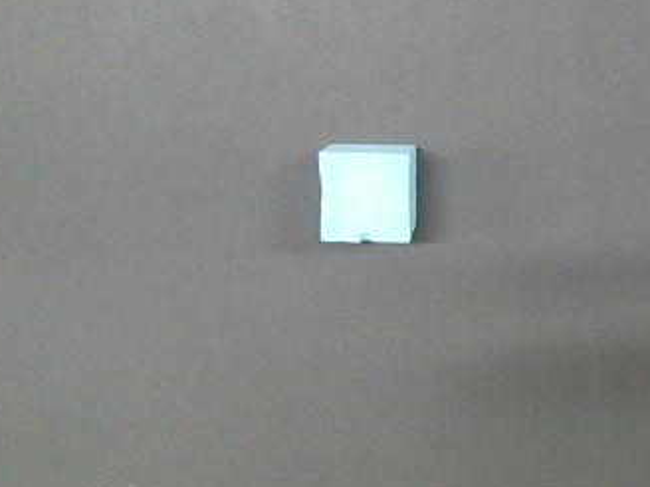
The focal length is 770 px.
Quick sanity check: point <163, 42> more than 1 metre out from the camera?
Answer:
No
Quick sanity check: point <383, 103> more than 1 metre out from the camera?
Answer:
No
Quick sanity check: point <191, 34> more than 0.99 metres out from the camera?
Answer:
No
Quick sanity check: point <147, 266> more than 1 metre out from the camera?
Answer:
No
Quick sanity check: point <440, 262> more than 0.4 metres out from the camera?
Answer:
Yes
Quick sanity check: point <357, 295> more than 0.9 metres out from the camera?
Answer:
No
